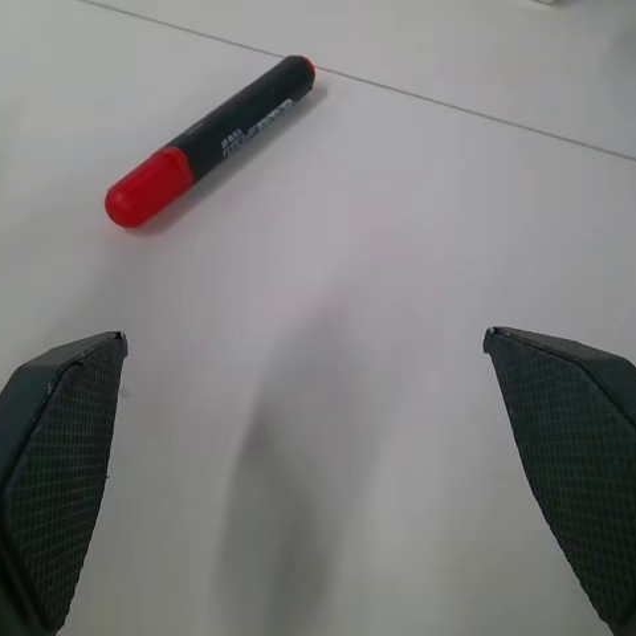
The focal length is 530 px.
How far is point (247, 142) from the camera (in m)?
0.226
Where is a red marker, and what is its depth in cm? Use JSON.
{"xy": [217, 135], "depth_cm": 19.8}
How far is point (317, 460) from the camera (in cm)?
14.4
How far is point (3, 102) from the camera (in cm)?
23.8
